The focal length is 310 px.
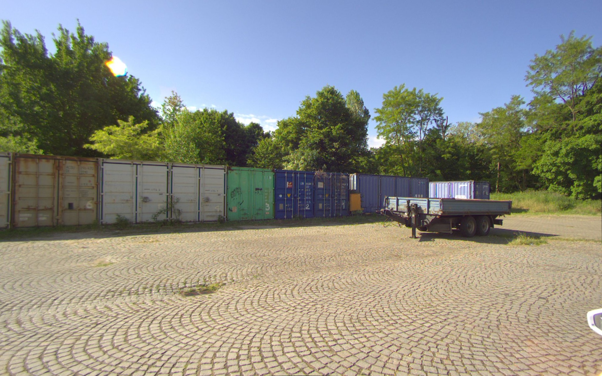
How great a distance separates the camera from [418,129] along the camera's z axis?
4289 centimetres

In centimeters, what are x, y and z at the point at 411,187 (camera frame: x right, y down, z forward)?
(770, -17, 2203)

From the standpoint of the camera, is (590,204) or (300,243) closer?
(300,243)

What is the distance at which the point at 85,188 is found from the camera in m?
11.4

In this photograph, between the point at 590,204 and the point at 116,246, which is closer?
the point at 116,246

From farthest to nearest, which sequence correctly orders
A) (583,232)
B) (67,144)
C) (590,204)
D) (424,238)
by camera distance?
(67,144) → (590,204) → (583,232) → (424,238)

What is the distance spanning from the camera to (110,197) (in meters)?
11.8

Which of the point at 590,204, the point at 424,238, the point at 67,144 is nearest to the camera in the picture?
the point at 424,238

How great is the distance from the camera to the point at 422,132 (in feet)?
140

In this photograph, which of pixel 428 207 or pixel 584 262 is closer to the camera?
pixel 584 262

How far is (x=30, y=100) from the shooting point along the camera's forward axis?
24.2 m

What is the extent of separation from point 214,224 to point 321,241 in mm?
5522

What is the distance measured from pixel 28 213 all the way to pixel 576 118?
4714cm

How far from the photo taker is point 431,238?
1035 cm

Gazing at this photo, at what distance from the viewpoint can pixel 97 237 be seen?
9298mm

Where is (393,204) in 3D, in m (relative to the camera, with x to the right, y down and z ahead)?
(3.51, 0.54, 12.02)

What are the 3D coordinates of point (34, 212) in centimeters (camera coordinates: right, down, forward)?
(-924, 73, 1063)

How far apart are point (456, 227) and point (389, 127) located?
95.4 feet

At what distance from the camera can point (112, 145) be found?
15.9 metres

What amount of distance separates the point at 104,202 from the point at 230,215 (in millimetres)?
4998

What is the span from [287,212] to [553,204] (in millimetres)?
23965

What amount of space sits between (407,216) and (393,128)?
1310 inches

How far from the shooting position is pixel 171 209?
13023 millimetres
